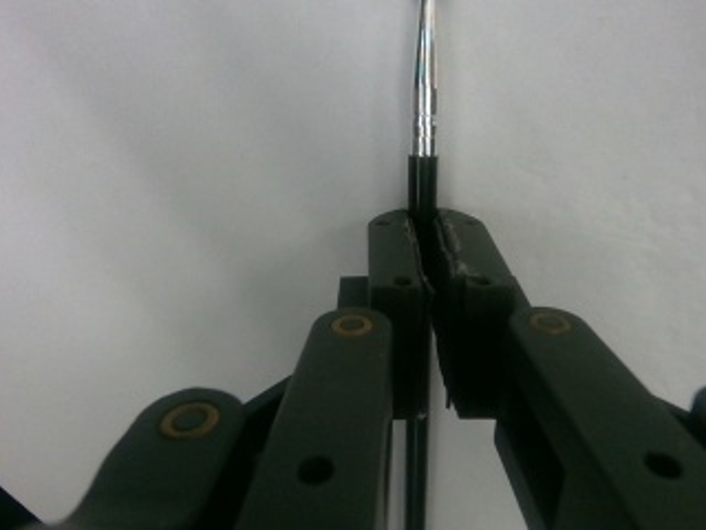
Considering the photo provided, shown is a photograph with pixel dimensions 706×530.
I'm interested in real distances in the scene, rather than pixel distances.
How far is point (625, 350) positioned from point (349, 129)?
7.9cm

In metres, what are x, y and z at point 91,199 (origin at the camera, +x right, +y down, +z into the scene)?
(-0.058, -0.014, 0.111)

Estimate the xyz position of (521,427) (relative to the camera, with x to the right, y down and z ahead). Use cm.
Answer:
(2.3, 2.2, 6.3)

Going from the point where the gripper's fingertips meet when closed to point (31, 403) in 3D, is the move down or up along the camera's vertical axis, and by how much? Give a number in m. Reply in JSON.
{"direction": "down", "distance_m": 0.030}

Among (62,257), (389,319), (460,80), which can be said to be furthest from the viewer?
(62,257)

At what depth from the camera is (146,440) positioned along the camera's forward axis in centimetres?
5.0

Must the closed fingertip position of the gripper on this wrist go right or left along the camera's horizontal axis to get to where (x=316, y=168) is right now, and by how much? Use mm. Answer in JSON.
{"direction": "left", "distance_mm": 25}

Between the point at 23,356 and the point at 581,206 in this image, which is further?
the point at 23,356

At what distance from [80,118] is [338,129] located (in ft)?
0.18

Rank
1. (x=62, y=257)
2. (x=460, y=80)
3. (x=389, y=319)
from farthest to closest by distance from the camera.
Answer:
(x=62, y=257) → (x=460, y=80) → (x=389, y=319)

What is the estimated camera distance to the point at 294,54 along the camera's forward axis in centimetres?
9.5

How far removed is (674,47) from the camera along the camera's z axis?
0.09 meters

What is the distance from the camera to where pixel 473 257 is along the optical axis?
0.237ft

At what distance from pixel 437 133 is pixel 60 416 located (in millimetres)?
121

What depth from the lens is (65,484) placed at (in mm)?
141

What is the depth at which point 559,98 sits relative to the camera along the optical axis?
0.298 ft

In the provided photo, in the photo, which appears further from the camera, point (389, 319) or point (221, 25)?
point (221, 25)

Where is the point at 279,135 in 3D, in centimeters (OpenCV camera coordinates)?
(-1.5, -2.7, 10.1)

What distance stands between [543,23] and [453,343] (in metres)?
0.06

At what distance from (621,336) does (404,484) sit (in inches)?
2.46

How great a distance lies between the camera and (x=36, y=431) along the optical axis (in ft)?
0.44

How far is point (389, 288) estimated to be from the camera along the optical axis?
2.64 inches

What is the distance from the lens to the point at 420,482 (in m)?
0.12

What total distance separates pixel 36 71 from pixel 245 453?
0.310 ft

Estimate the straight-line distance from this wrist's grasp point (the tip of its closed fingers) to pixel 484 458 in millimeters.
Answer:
47

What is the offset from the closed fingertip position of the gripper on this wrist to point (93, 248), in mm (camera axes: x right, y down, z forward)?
(-76, -10, 3)

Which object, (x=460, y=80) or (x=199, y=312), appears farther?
(x=199, y=312)
